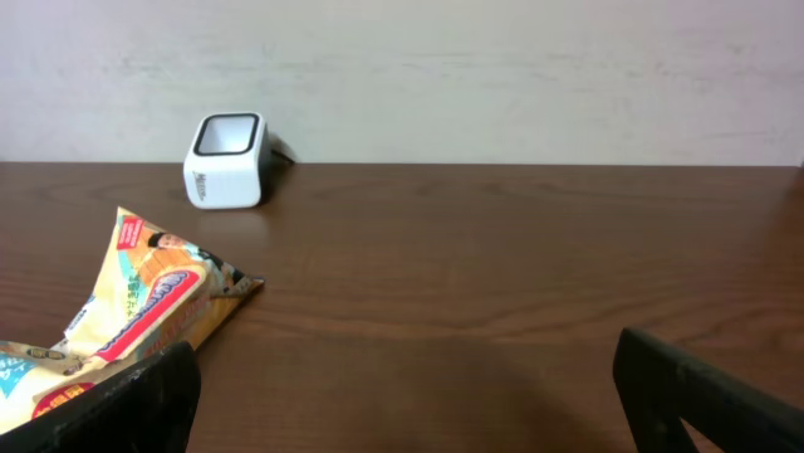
Q1. If pixels are streamed from the bottom row upward, does the snack packet at (x=168, y=291) arrive before the white barcode scanner?
A1. yes

Q2. Turn the image upside down: which of the snack packet at (x=168, y=291) or the white barcode scanner would now appear higher?
A2. the snack packet

Q3. Would panning the wrist camera slightly right bring the white barcode scanner nearer the image centre?
A3. no

Q4. From the camera's view, which side of the gripper, right or left, is the same side the white barcode scanner is on?
A4. left

Q5. Sorting items by how far they are from the camera, farthest first, does the snack packet at (x=168, y=291) come after the white barcode scanner?
A5. yes

